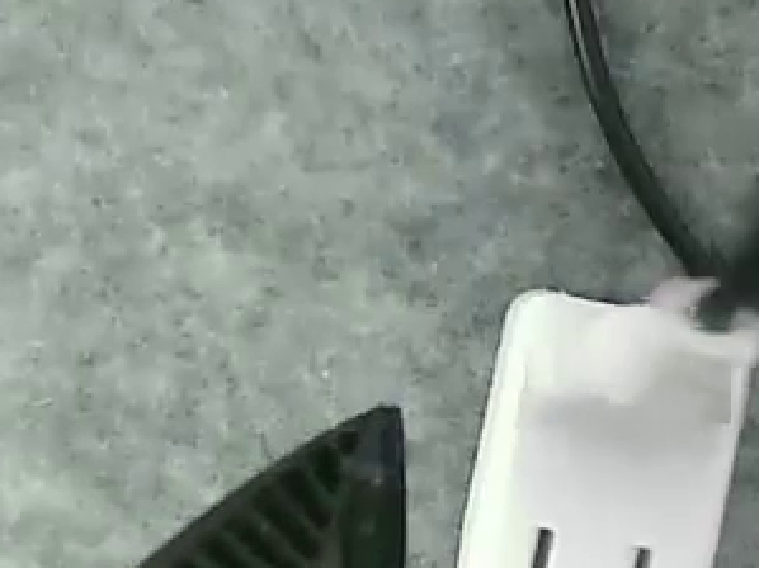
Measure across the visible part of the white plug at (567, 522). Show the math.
Actual size ~ 3.0 cm
Opposite edges: (468, 501), (713, 554)
Apparent size = sqrt((713 - 468)**2 + (554 - 501)**2) = 251 px
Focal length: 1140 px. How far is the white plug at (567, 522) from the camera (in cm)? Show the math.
Distance from the camera = focal length * actual size / apparent size = 1140 * 3.0 / 251 = 13.6 cm
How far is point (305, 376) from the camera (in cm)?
15.9
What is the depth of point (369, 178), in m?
0.16
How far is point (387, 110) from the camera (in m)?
0.16
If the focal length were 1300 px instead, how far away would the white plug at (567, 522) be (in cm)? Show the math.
Distance from the camera = focal length * actual size / apparent size = 1300 * 3.0 / 251 = 15.5 cm
